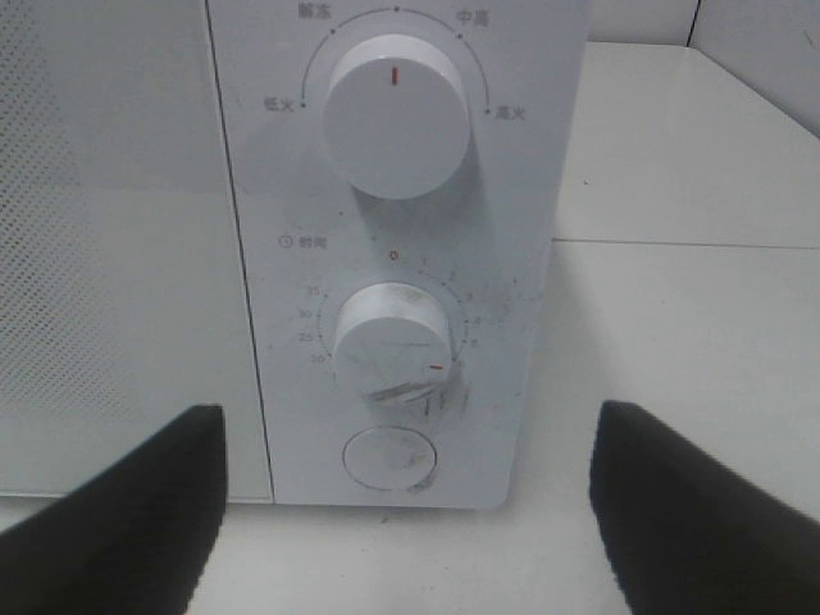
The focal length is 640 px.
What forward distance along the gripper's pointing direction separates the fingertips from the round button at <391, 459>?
roughly 10 cm

